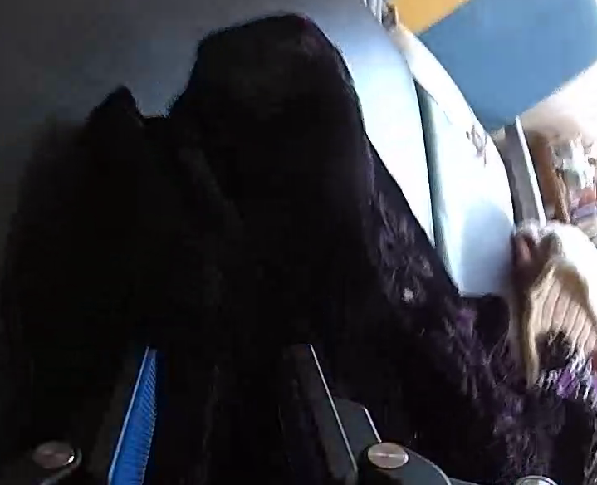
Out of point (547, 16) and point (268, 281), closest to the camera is point (268, 281).
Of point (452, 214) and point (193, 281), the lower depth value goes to point (193, 281).
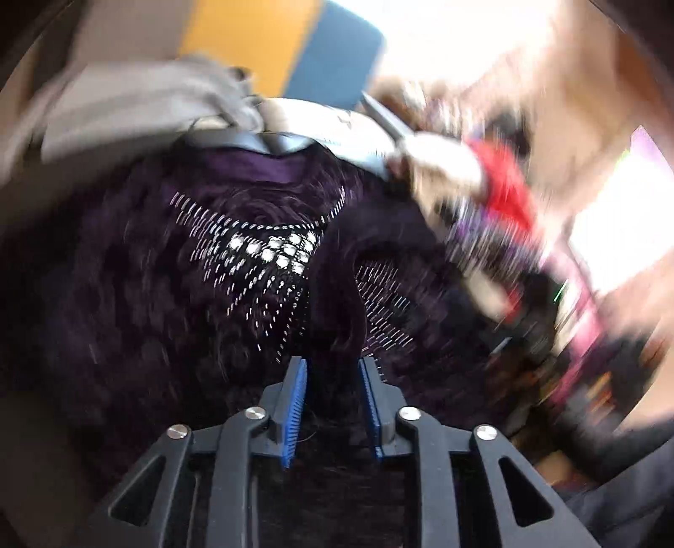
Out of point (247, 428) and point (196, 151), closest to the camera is point (247, 428).
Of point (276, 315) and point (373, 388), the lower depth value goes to point (373, 388).
